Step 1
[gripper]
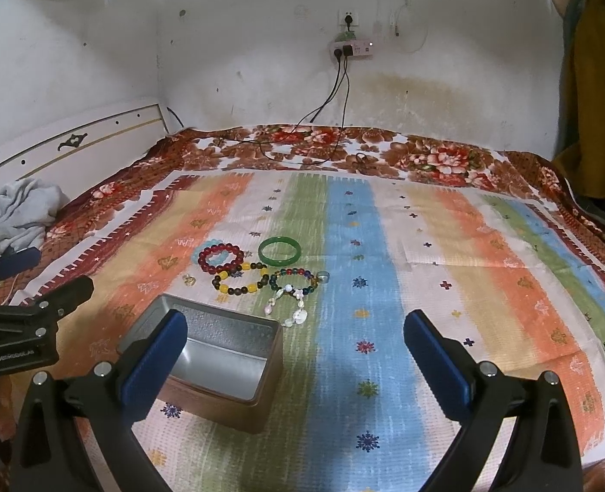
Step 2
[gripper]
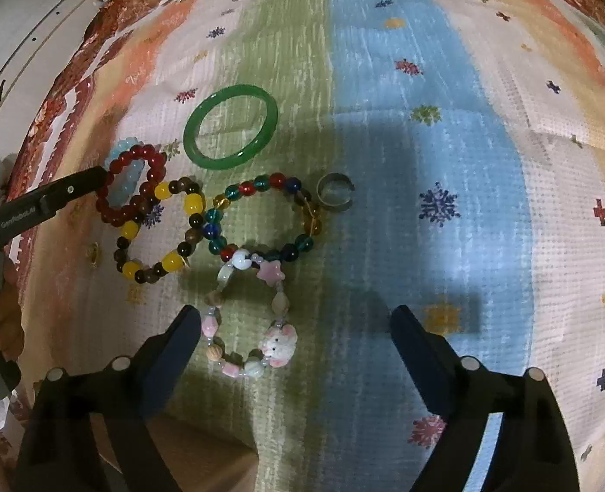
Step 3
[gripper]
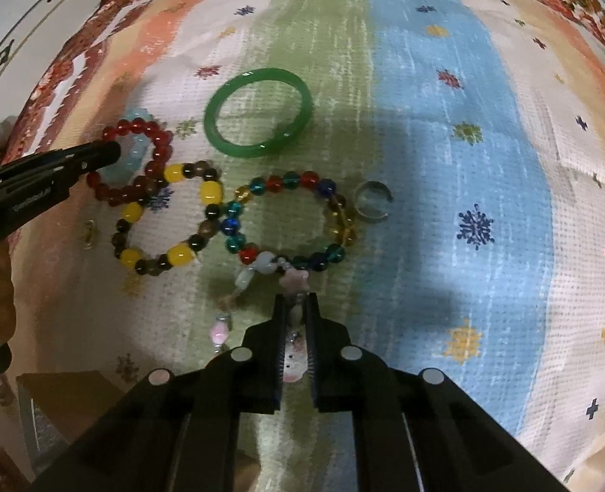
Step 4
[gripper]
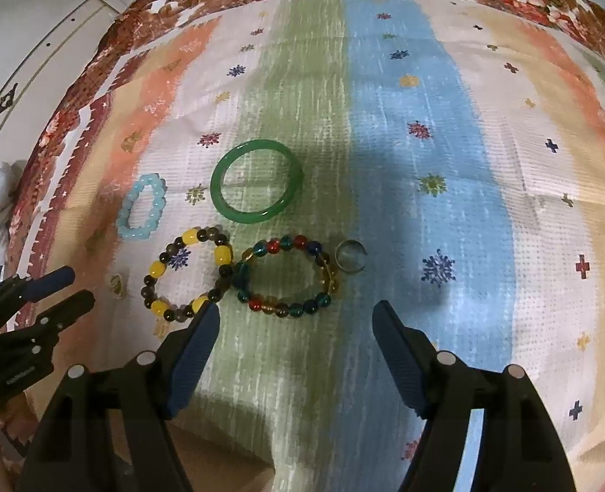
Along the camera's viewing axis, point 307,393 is 15 centimeters out.
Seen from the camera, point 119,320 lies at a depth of 19 centimeters.
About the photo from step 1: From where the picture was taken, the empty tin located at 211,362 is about 26 centimeters away.
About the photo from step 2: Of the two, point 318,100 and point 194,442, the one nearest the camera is point 194,442.
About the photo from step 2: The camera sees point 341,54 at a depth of 17 centimeters.
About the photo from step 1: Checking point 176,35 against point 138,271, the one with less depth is point 138,271.
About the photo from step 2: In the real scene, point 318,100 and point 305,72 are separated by 4 centimeters, point to point.
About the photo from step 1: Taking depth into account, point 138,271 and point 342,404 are 38 centimeters apart.
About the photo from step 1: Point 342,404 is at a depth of 23 centimeters.
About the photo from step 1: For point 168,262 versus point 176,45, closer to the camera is point 168,262.
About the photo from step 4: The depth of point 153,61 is 34 centimeters.
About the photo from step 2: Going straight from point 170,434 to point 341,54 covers 29 centimeters.
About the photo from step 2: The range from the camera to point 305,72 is 17 centimeters.
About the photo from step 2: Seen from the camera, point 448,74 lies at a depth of 14 centimeters.
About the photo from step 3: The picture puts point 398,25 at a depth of 16 centimeters.
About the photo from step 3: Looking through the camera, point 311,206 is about 14 centimeters away.
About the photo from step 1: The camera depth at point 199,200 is 63 centimeters.
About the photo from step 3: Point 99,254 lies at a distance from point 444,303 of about 22 centimeters.
